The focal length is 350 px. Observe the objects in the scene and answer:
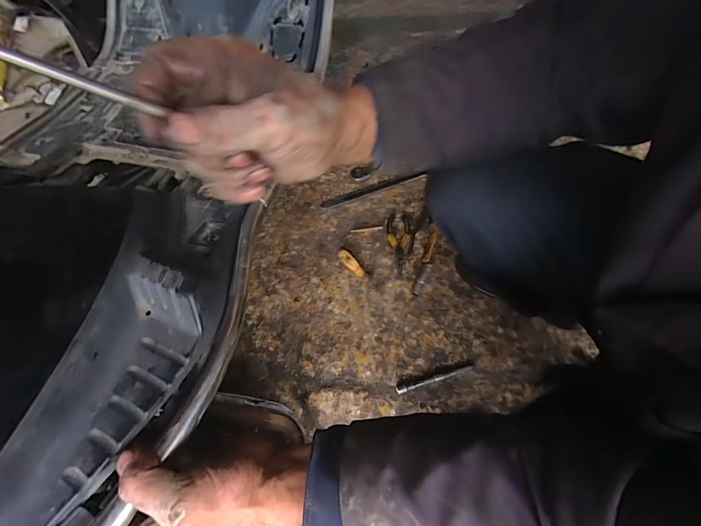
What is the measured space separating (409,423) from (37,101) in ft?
4.84

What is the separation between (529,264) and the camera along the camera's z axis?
0.42m

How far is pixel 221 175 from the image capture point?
214 millimetres

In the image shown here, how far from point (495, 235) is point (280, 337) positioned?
472 millimetres

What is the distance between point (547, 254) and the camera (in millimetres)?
401

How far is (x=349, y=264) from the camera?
770 millimetres

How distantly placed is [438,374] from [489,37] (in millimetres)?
556

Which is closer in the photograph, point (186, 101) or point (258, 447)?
point (186, 101)

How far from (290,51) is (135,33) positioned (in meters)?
0.31

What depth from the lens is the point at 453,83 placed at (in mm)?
248

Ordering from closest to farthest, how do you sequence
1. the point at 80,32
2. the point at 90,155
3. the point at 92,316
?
the point at 92,316
the point at 90,155
the point at 80,32

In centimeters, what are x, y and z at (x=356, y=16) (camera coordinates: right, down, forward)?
(2.2, -95.3, 135.9)

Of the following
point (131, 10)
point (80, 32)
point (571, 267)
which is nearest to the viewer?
point (571, 267)

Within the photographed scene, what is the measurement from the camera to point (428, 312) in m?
0.73

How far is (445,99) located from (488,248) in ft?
0.73

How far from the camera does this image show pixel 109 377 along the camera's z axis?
0.884ft

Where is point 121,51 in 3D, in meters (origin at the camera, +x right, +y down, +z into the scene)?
(-0.424, -0.392, 0.651)

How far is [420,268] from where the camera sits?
30.88 inches

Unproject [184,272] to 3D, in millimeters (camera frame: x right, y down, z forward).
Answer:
(-146, 8, 308)

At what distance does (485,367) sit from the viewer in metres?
0.67

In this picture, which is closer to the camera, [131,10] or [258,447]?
[258,447]

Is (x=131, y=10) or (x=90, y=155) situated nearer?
(x=90, y=155)

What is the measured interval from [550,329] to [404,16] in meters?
1.28
